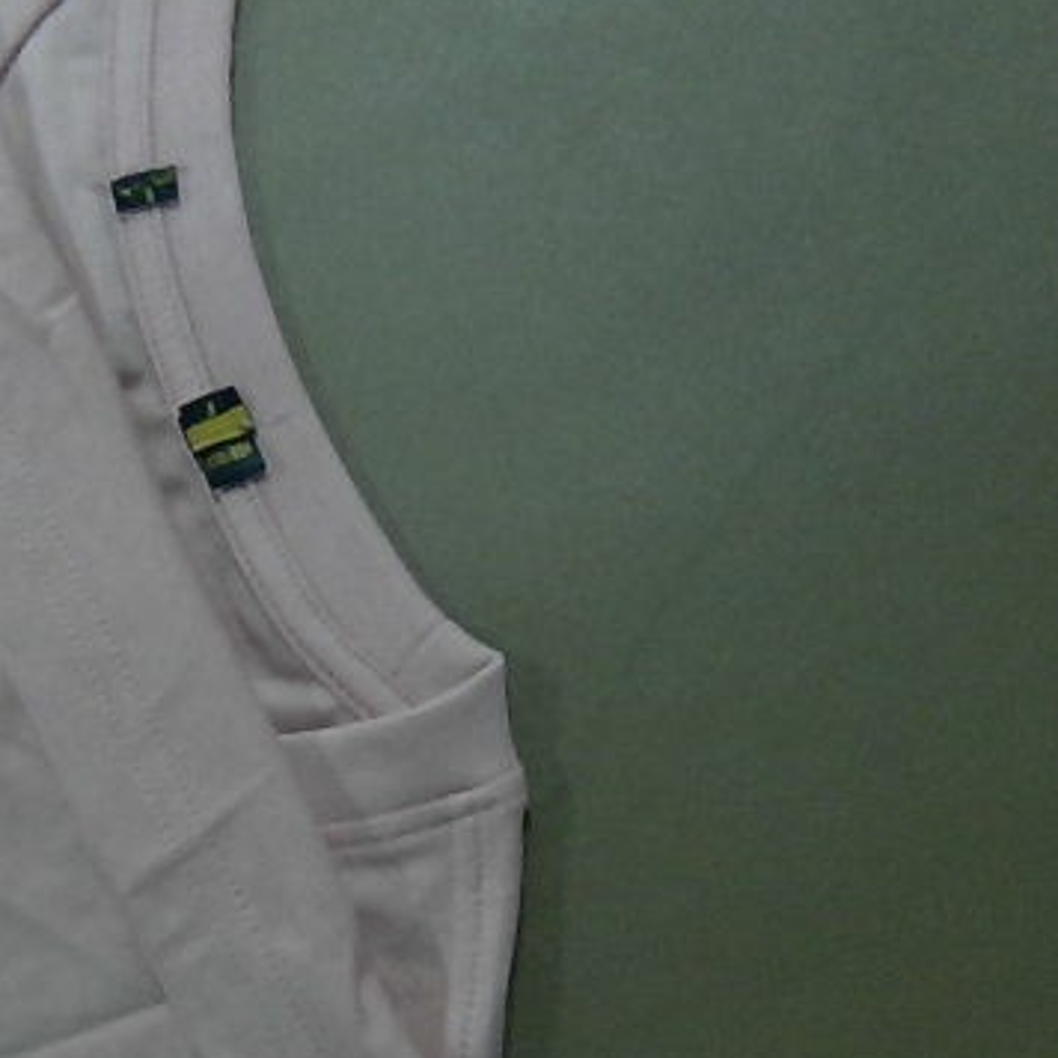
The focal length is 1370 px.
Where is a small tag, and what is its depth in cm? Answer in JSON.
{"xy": [221, 435], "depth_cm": 24.5}
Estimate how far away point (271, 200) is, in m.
0.25
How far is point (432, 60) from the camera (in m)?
0.25
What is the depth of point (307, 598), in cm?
24.0
